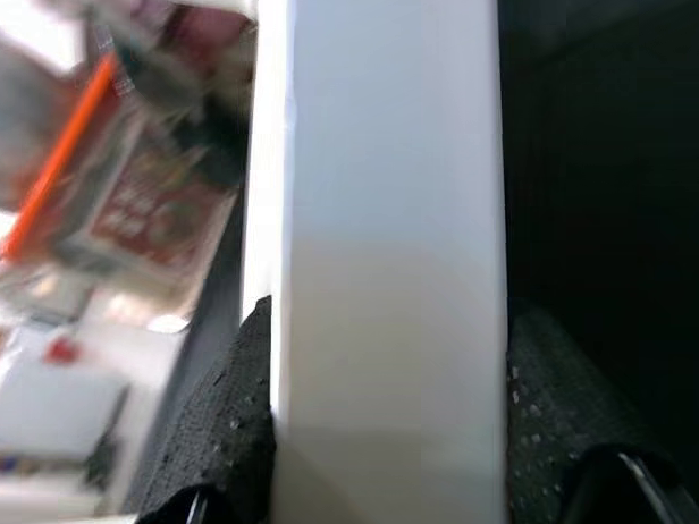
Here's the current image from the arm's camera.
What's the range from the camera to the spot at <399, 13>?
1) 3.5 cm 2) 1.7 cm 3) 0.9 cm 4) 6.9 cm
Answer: 4
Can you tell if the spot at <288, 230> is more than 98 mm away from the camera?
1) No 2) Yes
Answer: 1
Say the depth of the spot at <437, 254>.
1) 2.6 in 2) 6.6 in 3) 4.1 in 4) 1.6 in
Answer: 1
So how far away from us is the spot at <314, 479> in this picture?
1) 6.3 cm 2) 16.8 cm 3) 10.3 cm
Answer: 1
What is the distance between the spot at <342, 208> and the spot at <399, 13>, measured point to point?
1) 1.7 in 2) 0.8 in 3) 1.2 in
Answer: 3
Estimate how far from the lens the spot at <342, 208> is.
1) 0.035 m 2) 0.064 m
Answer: 2
